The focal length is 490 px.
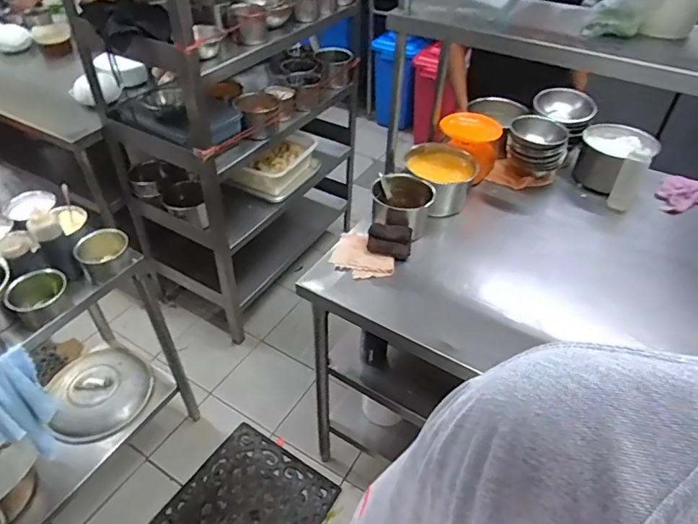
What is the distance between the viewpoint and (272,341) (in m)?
2.115

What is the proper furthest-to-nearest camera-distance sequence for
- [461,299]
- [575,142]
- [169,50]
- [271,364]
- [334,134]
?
[334,134]
[271,364]
[575,142]
[169,50]
[461,299]

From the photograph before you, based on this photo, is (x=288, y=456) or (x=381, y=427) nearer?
(x=381, y=427)

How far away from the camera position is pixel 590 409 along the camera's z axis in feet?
0.683

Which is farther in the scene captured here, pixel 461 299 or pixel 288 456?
pixel 288 456

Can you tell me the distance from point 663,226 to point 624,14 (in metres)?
0.615

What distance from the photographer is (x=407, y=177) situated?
4.145 ft

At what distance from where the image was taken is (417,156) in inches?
52.79

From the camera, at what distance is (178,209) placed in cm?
178.8

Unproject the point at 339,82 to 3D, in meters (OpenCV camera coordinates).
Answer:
(-0.038, -0.755, 2.066)

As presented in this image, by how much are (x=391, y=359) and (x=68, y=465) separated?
3.341 feet

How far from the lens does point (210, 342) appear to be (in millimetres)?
2125

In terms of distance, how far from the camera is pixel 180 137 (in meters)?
1.524

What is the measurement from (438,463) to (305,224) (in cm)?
229.1

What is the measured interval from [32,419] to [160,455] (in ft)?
2.299

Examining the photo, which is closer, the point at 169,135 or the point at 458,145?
the point at 458,145

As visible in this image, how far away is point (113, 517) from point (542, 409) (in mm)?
1771

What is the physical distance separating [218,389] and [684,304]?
1.570 metres

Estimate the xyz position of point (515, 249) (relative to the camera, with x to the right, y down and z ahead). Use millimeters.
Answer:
(426, -32, 1252)

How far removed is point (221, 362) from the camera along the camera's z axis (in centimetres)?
201.6

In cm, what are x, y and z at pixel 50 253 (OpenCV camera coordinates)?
(-72.0, -2.0, 118.4)

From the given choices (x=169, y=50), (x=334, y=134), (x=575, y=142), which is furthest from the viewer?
(x=334, y=134)

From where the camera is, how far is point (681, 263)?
1.149 m
